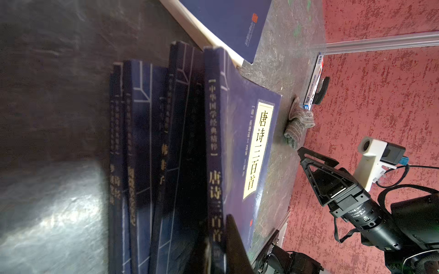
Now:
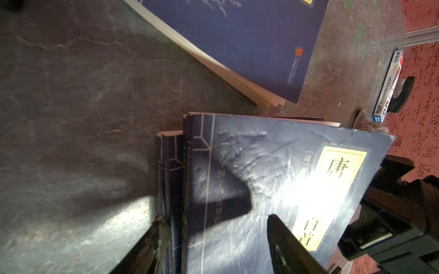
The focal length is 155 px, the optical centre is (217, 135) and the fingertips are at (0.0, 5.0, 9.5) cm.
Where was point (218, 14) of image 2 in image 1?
out of view
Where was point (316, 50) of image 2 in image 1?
[266, 33]
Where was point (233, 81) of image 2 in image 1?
[195, 34]
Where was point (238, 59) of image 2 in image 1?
[201, 9]
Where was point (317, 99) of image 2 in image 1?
[265, 78]
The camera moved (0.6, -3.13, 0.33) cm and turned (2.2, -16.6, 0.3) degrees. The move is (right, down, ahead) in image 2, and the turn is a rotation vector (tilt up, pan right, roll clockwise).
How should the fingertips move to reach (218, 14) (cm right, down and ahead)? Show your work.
In image 1: out of view, so can't triangulate
Depth ~ 10.4 cm
Right of the camera ~ 0.0 cm
Down from the camera ~ -7.7 cm
Offset = (right, down, depth) - fingertips = (0.0, -7.7, 10.4) - (0.0, 5.0, 9.5) = (0.0, -12.7, 0.9) cm
Is that point where the fingertips would close? no
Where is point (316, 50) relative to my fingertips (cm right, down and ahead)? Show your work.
In image 1: (266, 33)
Lens distortion: small
Without the rotation = (266, 33) rotated by (-2.2, 16.6, -0.3) degrees = (319, 27)
Parallax in y = 27 - 50 = -23 px
Pixels from centre = 27 - 135 = -108 px
Depth = (focal length * move down - pixels from centre * move ahead) / parallax = (155 * (-3.13) - (-108) * 0.33) / (-23) = (-485.15 - (-35.64)) / (-23) = -449.51 / (-23) = 19.5 cm
Right of the camera ~ 12.5 cm
Down from the camera ~ -10.1 cm
Offset = (right, down, depth) - fingertips = (12.5, -10.1, 19.5) - (0.0, 5.0, 9.5) = (12.5, -15.1, 10.0) cm
Is that point where the fingertips would close? no
